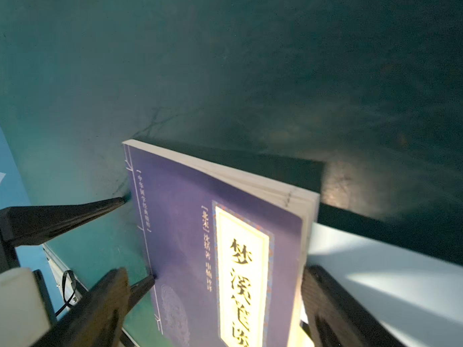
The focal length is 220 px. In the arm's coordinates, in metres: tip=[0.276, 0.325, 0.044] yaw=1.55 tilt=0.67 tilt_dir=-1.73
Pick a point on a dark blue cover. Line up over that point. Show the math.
Dark blue cover: at (179, 189)
Where the gripper would land: (238, 254)
Error right in the picture: about -0.043 m
Error up in the picture: about 0.019 m
Picture right, in the arm's axes = (cos(yaw), sin(yaw)) = (cos(1.55), sin(1.55)) = (0.021, 1.000)
Picture up, in the arm's axes = (-sin(yaw), cos(yaw)) = (-1.000, 0.021)
Move = error right * picture right + error up * picture up = -0.043 * (0.021, 1.000) + 0.019 * (-1.000, 0.021) = (-0.020, -0.043) m
Target = tip + move = (0.276, 0.325) + (-0.020, -0.043) = (0.256, 0.282) m
Distance to move = sqrt((-0.020)^2 + (-0.043)^2) = 0.047 m
Lined up to begin with (within 0.02 m)? 0.047 >= 0.02, so no
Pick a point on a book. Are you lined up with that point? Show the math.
Book: at (223, 221)
Where the gripper would land: (238, 254)
Error right in the picture: about -0.010 m
Error up in the picture: about 0.015 m
Picture right, in the arm's axes = (cos(yaw), sin(yaw)) = (cos(1.55), sin(1.55)) = (0.021, 1.000)
Picture up, in the arm's axes = (-sin(yaw), cos(yaw)) = (-1.000, 0.021)
Move = error right * picture right + error up * picture up = -0.010 * (0.021, 1.000) + 0.015 * (-1.000, 0.021) = (-0.015, -0.010) m
Target = tip + move = (0.276, 0.325) + (-0.015, -0.010) = (0.261, 0.315) m
Distance to move = sqrt((-0.015)^2 + (-0.010)^2) = 0.018 m
Lined up (within 0.02 m)? 0.018 < 0.02, so yes
